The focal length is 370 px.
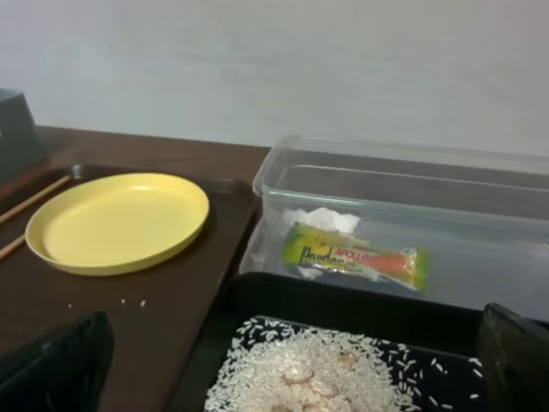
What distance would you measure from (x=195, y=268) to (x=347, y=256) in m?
0.14

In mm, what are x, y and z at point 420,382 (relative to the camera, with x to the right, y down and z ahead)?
(103, 124, 257)

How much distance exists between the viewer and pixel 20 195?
47.2 centimetres

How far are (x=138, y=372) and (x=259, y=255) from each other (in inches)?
5.75

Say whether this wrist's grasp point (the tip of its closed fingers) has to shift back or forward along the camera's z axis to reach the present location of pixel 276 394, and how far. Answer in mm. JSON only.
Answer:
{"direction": "forward", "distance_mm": 149}

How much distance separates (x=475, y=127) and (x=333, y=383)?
45.0cm

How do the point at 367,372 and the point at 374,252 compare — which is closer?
the point at 367,372

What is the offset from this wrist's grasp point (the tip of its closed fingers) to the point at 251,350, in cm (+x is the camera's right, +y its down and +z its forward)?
(-2.0, 7.4, 18.5)

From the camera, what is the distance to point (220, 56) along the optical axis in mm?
570

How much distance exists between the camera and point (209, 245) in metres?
0.39

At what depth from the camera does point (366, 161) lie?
384mm

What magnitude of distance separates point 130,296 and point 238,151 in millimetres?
336

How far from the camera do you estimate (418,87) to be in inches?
20.75

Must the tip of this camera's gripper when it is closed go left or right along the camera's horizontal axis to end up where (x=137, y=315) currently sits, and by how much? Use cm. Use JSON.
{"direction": "left", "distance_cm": 11.6}

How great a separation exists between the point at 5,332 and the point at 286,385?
225mm

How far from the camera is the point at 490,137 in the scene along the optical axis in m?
0.54

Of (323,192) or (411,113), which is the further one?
(411,113)

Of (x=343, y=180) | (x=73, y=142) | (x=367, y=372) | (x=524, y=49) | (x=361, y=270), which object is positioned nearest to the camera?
(x=367, y=372)

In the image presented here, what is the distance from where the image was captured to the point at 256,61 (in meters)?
0.56

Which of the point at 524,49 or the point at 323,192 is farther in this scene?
the point at 524,49

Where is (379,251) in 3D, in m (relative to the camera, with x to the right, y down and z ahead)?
(0.099, 0.043, 0.348)

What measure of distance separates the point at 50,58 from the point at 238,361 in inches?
24.55

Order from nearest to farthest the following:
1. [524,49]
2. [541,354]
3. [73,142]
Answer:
1. [541,354]
2. [524,49]
3. [73,142]

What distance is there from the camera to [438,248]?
38.2 cm

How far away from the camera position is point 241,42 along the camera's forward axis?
55.4cm

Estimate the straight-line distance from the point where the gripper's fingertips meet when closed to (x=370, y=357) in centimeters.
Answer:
20.7

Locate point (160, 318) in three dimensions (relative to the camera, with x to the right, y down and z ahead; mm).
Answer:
(-93, 92, 307)
